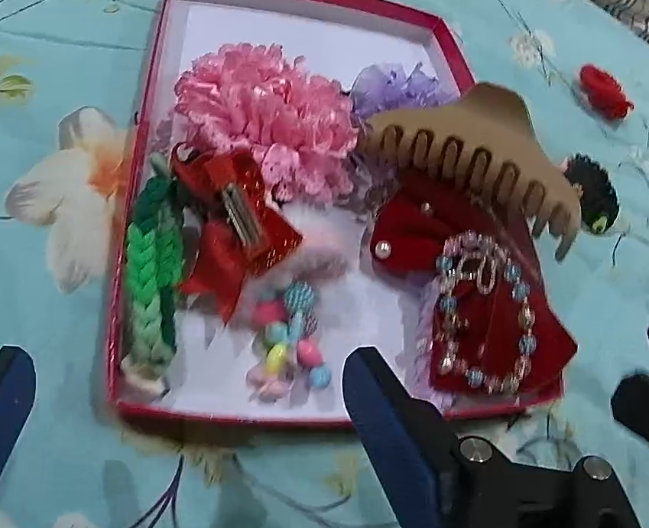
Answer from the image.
Comparing the pink ruffle flower seen at (270, 117) with the green braid seen at (150, 283), the object at greater depth is the pink ruffle flower.
The distance separating the green braid seen at (150, 283) and the surface at (124, 435) is roughly 5.9 cm.
The distance from the camera to the surface at (288, 364) is 19.1 cm.
The surface at (300, 469) lies at roughly 17.8 cm from the camera.
The distance from the camera to the surface at (124, 435) is 15.6 cm.
